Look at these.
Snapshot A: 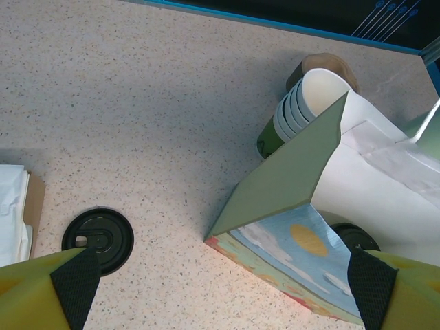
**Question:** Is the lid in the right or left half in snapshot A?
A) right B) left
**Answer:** B

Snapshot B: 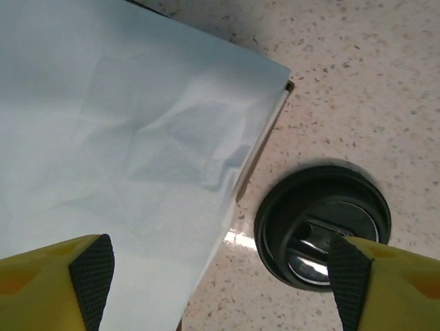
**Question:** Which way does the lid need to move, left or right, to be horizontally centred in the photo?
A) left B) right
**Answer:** A

